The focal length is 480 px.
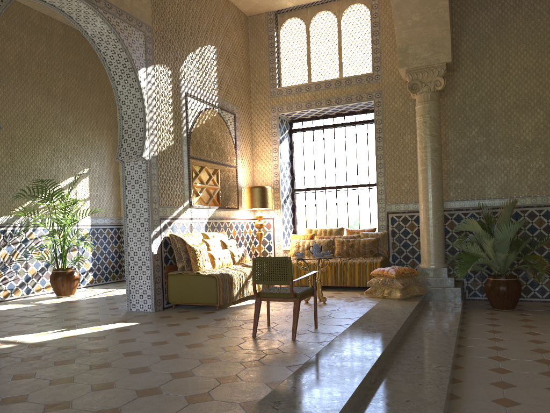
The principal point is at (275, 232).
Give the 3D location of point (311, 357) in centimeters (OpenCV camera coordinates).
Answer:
(45, 155, 595)

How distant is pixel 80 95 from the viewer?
14.8 metres

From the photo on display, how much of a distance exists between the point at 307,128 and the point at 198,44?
14.3 feet

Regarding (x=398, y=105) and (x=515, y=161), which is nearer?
(x=515, y=161)

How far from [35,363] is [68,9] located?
20.2 feet

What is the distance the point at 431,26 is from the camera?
10.9 m

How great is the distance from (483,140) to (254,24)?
737 cm

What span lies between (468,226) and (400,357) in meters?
5.60

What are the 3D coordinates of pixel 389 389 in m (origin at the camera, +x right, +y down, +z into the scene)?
(1.25, 1.72, 5.22)

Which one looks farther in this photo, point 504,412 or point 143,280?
point 143,280

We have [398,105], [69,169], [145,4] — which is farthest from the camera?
[69,169]

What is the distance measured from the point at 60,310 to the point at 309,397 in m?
7.71

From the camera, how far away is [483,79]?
11.8 m

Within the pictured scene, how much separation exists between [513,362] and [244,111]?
988cm

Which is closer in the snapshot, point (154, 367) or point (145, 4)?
point (154, 367)

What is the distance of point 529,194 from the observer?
11.4 m

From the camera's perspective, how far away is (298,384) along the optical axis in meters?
4.95

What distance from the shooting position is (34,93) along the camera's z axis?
13.2 meters

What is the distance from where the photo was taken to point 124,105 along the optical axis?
9822 millimetres

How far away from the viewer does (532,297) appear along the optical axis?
37.6ft

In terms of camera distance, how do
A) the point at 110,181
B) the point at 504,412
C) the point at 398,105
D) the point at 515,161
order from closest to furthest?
the point at 504,412 < the point at 515,161 < the point at 398,105 < the point at 110,181

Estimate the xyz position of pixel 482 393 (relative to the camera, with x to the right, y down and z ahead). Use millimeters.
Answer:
(2402, 1857, 5517)

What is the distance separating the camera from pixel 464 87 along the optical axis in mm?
11948
